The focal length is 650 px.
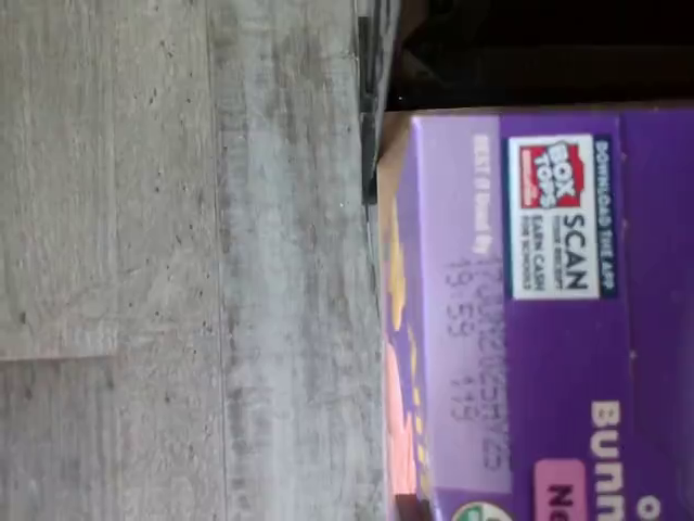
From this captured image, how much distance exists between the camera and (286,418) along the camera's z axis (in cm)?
37.1

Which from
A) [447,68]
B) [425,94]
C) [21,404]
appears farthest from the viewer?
[21,404]

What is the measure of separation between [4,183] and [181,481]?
7.73 inches

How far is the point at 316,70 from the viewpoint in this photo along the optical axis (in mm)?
387

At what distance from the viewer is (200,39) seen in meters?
0.385

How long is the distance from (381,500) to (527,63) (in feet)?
0.800

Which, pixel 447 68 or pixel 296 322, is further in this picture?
pixel 296 322

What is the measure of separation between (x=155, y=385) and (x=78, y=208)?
11.0 centimetres

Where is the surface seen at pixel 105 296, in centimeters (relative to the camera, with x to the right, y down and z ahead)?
(-14.2, 1.4, 37.3)

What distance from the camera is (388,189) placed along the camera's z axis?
0.308m

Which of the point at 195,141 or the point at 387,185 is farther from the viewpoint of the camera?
the point at 195,141

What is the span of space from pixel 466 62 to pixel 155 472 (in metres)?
0.271

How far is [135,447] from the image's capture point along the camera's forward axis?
0.367 meters

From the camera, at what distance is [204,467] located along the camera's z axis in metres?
0.367

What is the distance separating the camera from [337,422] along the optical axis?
0.372 meters

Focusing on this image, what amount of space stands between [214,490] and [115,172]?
0.189 meters

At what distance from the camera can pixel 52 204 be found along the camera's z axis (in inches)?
14.79

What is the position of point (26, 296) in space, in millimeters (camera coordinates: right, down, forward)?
(-186, 14, 372)

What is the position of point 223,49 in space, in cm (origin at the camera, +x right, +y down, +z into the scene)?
(-7.8, -13.1, 38.5)

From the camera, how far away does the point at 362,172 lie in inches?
14.57

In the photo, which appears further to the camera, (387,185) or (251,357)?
(251,357)

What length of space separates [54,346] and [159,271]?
71 millimetres

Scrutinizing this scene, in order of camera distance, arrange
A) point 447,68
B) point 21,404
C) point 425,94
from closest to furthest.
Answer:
point 447,68
point 425,94
point 21,404
